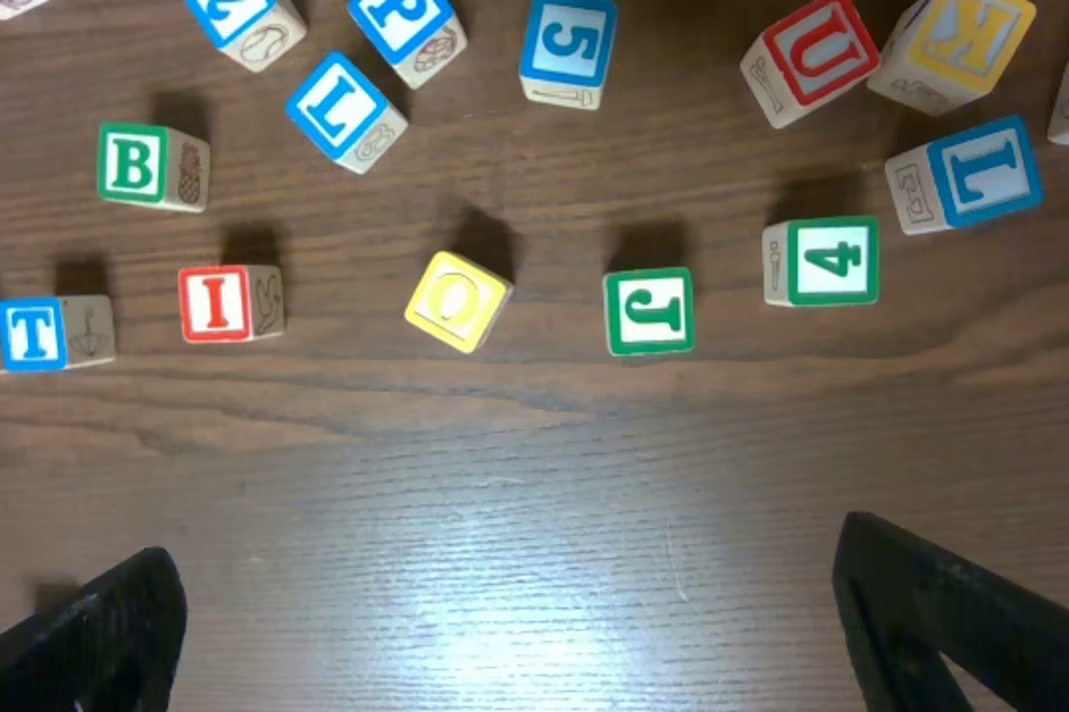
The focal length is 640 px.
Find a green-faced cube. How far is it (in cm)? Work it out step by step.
Pixel: (822, 256)
Opposite edges: (818, 221), (824, 305)
Size in the image = sqrt((824 - 818)**2 + (305 - 221)**2) = 84 px
Physical size ~ 2.9 cm
Depth = focal length * physical size / size in the image = 640 * 2.9 / 84 = 22.1 cm
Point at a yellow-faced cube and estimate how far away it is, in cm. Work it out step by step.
Pixel: (462, 293)
Opposite edges: (436, 338), (477, 265)
Size in the image = sqrt((477 - 436)**2 + (338 - 265)**2) = 84 px
Physical size ~ 3.1 cm
Depth = focal length * physical size / size in the image = 640 * 3.1 / 84 = 23.6 cm
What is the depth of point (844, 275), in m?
0.218
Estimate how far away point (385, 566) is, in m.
0.286
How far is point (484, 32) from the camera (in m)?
0.255
